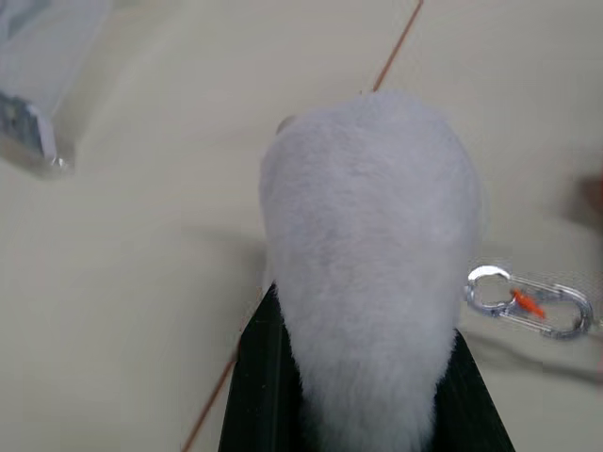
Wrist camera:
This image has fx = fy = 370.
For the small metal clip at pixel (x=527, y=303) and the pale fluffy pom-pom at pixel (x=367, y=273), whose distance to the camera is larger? small metal clip
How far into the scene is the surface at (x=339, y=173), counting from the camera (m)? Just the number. 0.065
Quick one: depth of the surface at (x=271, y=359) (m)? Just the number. 0.060
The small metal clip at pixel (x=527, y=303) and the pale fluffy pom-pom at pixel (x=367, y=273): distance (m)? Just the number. 0.090
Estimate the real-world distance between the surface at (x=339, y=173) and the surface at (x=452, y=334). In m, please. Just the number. 0.034
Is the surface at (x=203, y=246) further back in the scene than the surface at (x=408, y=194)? yes
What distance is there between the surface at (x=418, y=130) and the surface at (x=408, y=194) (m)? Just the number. 0.013
